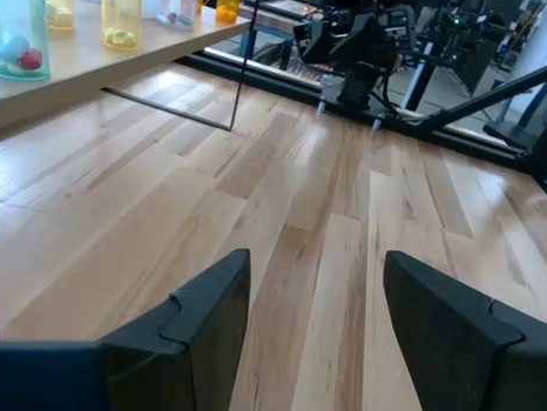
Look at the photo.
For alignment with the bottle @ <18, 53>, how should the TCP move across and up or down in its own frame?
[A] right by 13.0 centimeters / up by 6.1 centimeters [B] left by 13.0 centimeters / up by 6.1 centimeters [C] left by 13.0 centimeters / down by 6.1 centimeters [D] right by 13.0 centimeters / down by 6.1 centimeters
B

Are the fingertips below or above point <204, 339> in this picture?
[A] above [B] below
A

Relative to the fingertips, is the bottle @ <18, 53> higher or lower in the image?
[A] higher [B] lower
A

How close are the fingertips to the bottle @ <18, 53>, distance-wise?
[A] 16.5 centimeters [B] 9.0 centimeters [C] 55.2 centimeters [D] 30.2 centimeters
A

